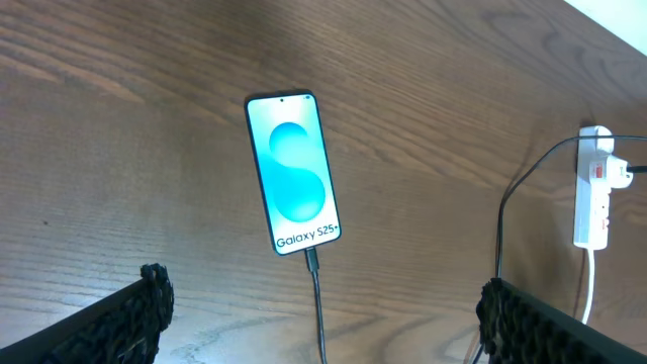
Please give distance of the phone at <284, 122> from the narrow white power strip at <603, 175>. 509mm
